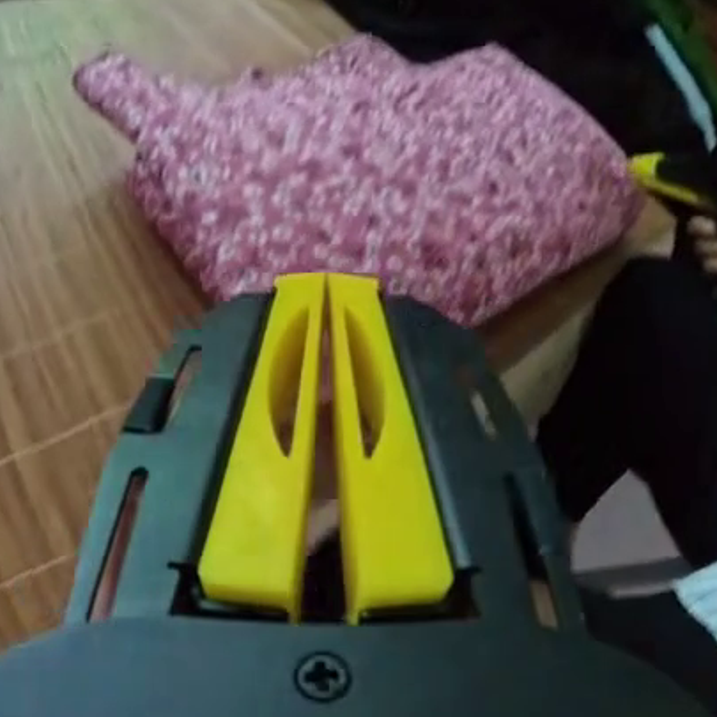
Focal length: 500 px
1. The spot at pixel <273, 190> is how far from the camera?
34.4 centimetres
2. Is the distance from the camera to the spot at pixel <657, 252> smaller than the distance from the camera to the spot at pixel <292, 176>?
no
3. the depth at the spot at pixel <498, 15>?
74.2 centimetres
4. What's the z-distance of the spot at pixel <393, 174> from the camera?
39.6 centimetres
